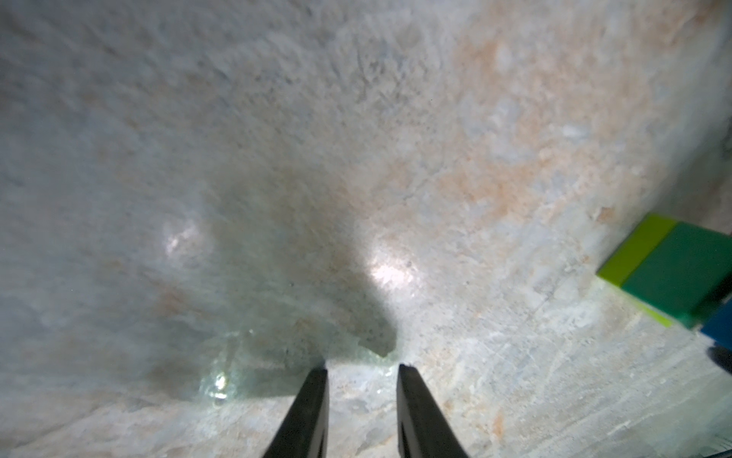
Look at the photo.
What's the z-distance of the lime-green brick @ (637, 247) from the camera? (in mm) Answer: 107 mm
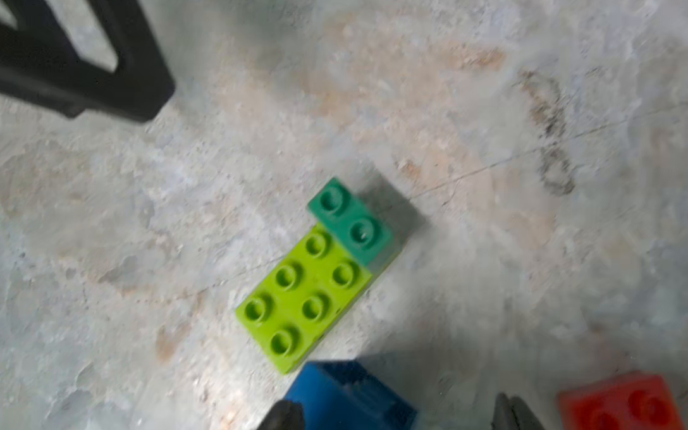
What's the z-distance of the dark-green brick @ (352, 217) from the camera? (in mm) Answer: 151 mm
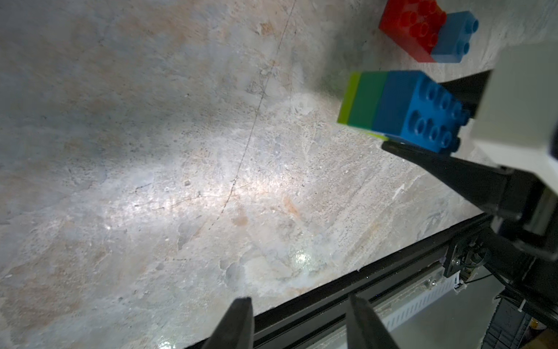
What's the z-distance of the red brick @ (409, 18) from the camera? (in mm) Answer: 177 mm
